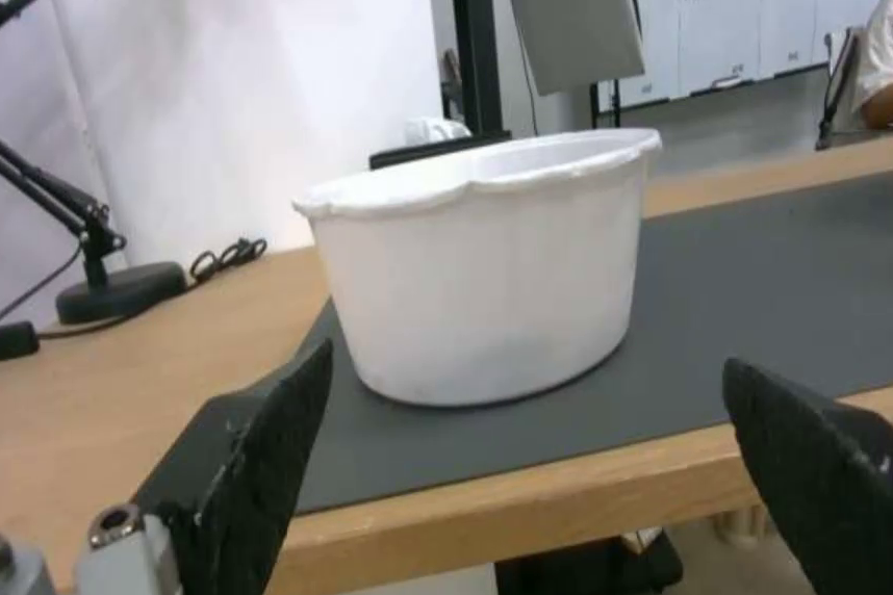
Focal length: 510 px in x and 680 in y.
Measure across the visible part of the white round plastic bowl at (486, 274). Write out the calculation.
Actual span: about 18.8 cm
Edges: (336, 307), (637, 242)
Span in pixels = sqrt((637 - 336)^2 + (307 - 242)^2) = 308 px
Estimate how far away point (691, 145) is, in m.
3.04
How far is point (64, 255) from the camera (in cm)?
78.5
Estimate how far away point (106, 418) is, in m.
0.39
